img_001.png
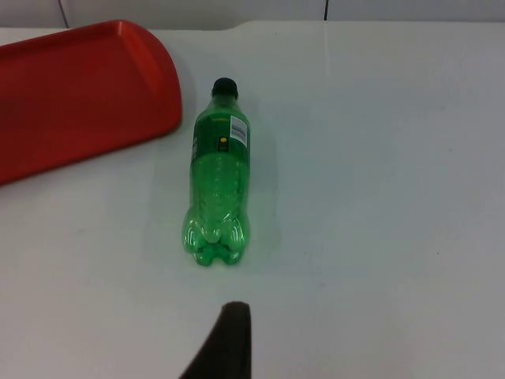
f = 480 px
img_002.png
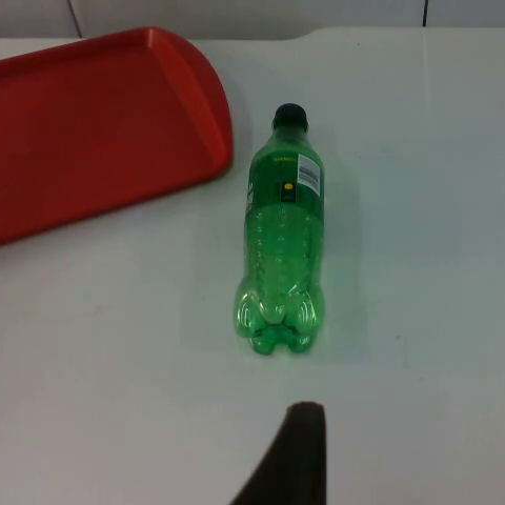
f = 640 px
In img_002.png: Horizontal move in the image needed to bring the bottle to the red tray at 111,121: left.
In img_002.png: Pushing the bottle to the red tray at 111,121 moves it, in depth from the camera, farther
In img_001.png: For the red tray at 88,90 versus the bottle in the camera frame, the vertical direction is up.
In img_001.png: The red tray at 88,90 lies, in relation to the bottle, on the left side of it in the image.
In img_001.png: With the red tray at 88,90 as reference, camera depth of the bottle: closer.
